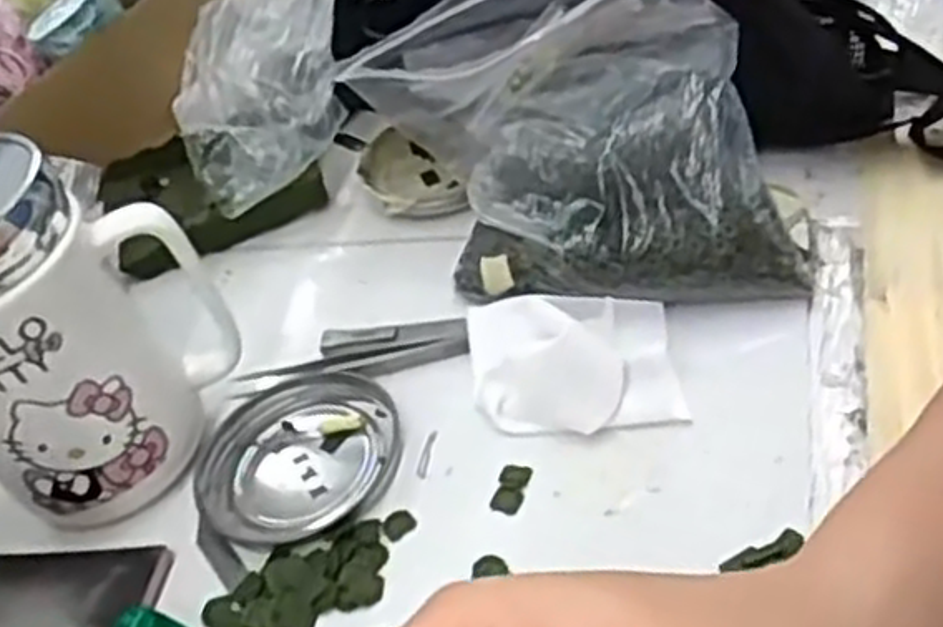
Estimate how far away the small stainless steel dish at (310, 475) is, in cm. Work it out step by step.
Edge pixels: (196, 464), (399, 464)
Actual size ≈ 7.9 cm
Apparent size = 399 - 196 = 203 px
Focal length ≈ 1080 px
Distance from the camera = focal length × actual size / apparent size = 1080 × 7.9 / 203 = 42.0 cm
